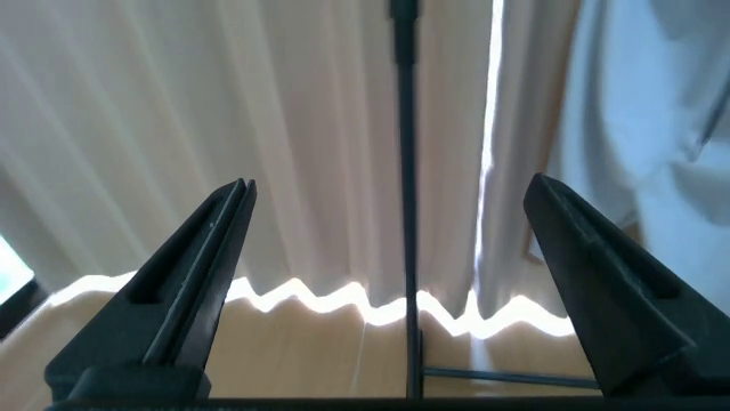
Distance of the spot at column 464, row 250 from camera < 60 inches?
yep
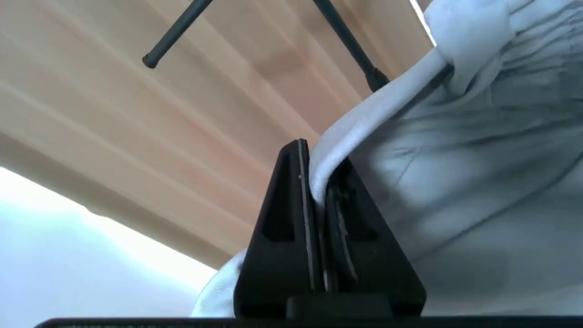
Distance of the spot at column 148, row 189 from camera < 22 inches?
nope
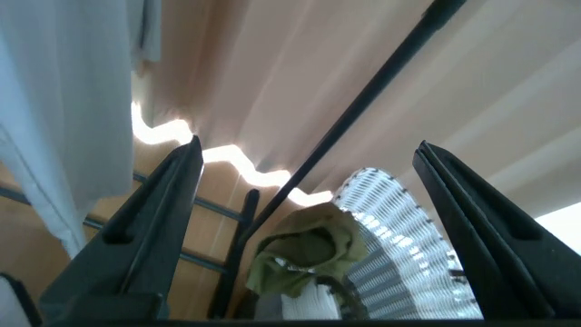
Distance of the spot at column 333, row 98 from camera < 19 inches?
nope
